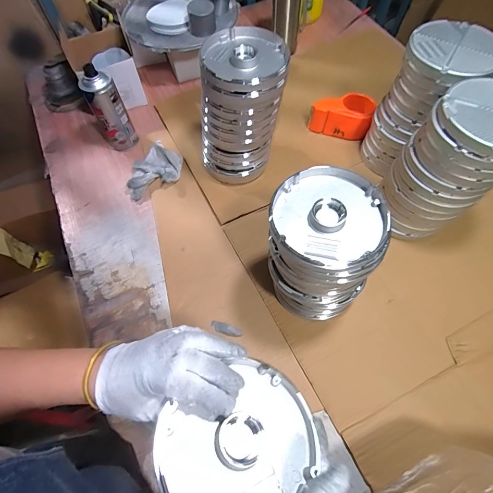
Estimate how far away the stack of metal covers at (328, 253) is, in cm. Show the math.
Opposite edges: (326, 165), (326, 320)
Actual span across the line of sight ≈ 22.8 cm
Span in pixels = 320 - 165 = 155 px
Focal length ≈ 310 px
Distance from the camera = focal length × actual span / span in pixels = 310 × 22.8 / 155 = 45.6 cm
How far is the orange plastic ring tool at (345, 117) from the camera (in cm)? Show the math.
Opposite edges: (309, 116), (372, 116)
Actual span across the line of sight ≈ 14.1 cm
Span in pixels = 372 - 309 = 63 px
Distance from the camera = focal length × actual span / span in pixels = 310 × 14.1 / 63 = 69.4 cm
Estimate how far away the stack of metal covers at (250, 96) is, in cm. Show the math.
Opposite edges: (242, 26), (242, 183)
Actual span across the line of sight ≈ 29.4 cm
Span in pixels = 183 - 26 = 157 px
Distance from the camera = focal length × actual span / span in pixels = 310 × 29.4 / 157 = 58.1 cm
